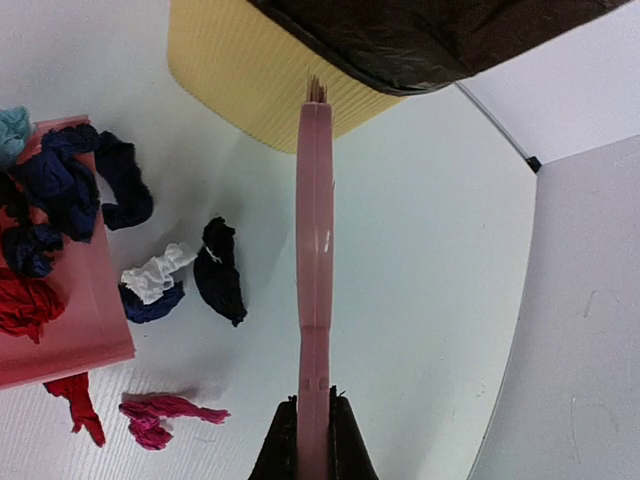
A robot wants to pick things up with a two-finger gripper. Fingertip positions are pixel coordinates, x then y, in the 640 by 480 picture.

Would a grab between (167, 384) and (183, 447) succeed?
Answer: Yes

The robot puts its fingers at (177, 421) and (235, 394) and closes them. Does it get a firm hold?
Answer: No

